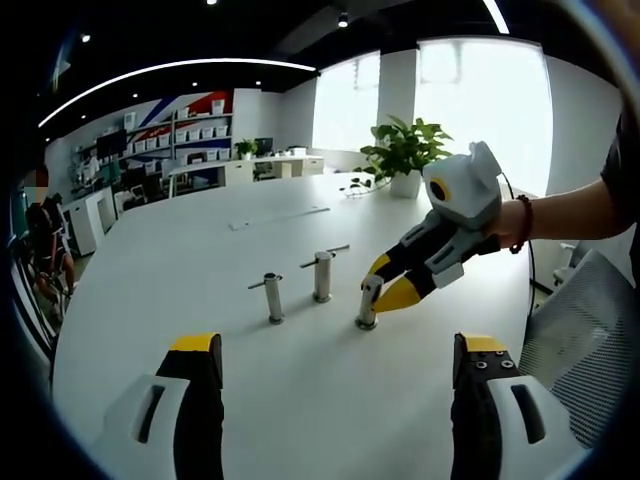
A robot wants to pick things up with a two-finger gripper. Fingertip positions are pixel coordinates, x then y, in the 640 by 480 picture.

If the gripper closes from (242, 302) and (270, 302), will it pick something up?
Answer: No

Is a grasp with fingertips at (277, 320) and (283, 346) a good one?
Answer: No

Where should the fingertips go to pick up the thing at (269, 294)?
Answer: [[254, 290], [289, 310]]

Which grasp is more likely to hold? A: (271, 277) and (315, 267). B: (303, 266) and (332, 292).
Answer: B

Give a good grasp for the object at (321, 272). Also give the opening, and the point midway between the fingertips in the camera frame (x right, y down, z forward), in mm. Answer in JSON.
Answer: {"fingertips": [[303, 271], [340, 283]], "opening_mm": 52, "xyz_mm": [-13, 42, 261]}

